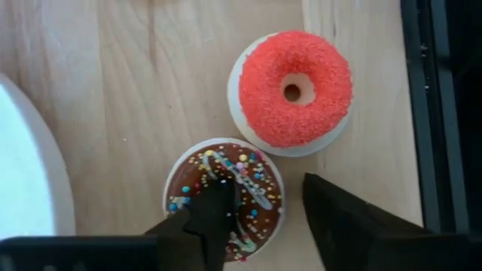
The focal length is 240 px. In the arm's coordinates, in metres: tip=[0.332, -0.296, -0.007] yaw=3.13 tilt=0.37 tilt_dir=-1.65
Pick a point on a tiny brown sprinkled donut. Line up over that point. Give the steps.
Tiny brown sprinkled donut: at (248, 169)
Where the gripper would land: (265, 180)
Offset right in the image ≈ -0.008 m
Offset up in the image ≈ 0.006 m
Image right, in the arm's axes = (cos(yaw), sin(yaw)) = (cos(3.13), sin(3.13)) = (-1.000, 0.012)
Image up, in the arm's axes = (-sin(yaw), cos(yaw)) = (-0.012, -1.000)
Move = offset right × image right + offset up × image up = -0.008 × (-1.000, 0.012) + 0.006 × (-0.012, -1.000) = (0.008, -0.006) m
New position = tip + move = (0.332, -0.296) + (0.008, -0.006) = (0.340, -0.302) m
Length of the move = √(0.008² + (-0.006)²) = 0.010 m
Already lined up (within 0.02 m)? 0.010 < 0.02, so yes
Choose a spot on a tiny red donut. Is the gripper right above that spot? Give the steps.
Tiny red donut: at (294, 86)
Where the gripper would land: (265, 180)
Offset right in the image ≈ 0.010 m
Offset up in the image ≈ 0.038 m
Image right, in the arm's axes = (cos(yaw), sin(yaw)) = (cos(3.13), sin(3.13)) = (-1.000, 0.012)
Image up, in the arm's axes = (-sin(yaw), cos(yaw)) = (-0.012, -1.000)
Move = offset right × image right + offset up × image up = 0.010 × (-1.000, 0.012) + 0.038 × (-0.012, -1.000) = (-0.010, -0.038) m
New position = tip + move = (0.332, -0.296) + (-0.010, -0.038) = (0.322, -0.334) m
Length of the move = √((-0.010)² + (-0.038)²) = 0.039 m
Lined up (within 0.02 m)? 0.039 ≥ 0.02, so no
